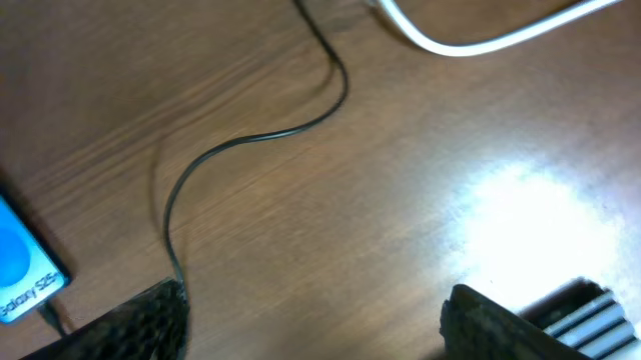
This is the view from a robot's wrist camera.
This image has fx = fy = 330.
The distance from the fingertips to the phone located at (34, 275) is 0.33 meters.
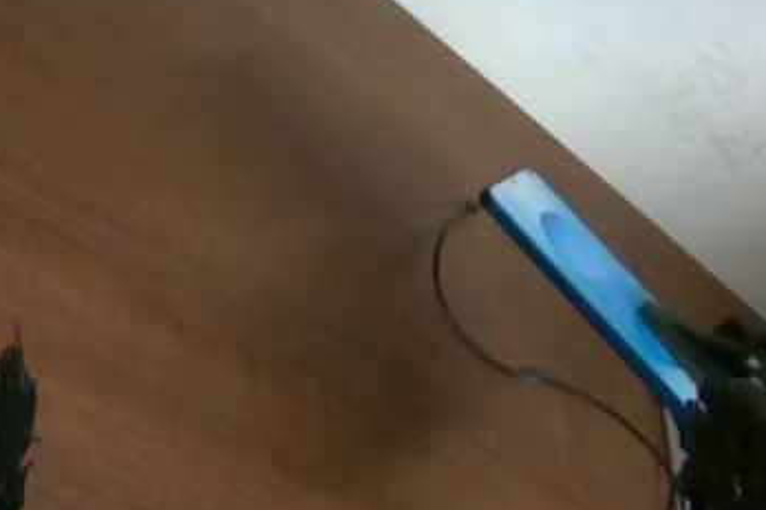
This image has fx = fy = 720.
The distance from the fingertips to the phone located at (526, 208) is 0.30 meters.
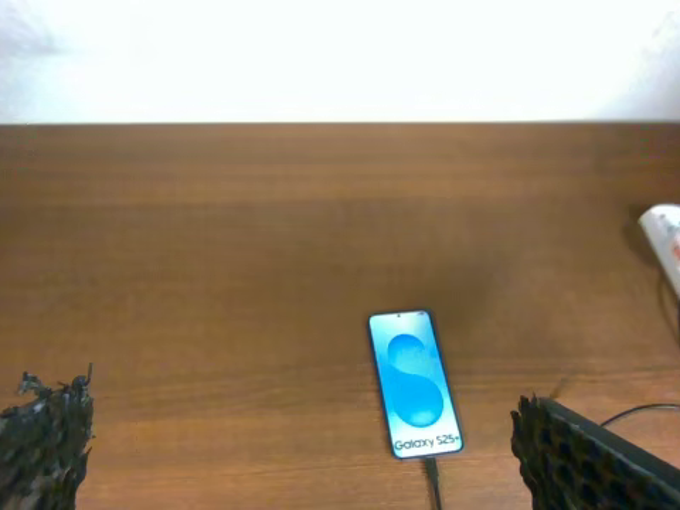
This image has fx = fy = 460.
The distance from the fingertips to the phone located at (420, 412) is 0.43 meters.
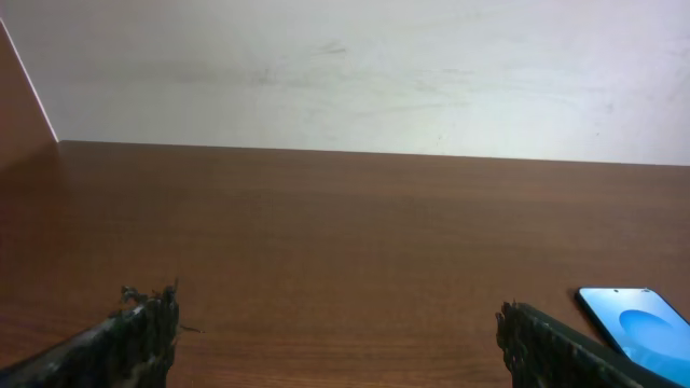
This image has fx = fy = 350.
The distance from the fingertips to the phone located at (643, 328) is 0.33 meters.
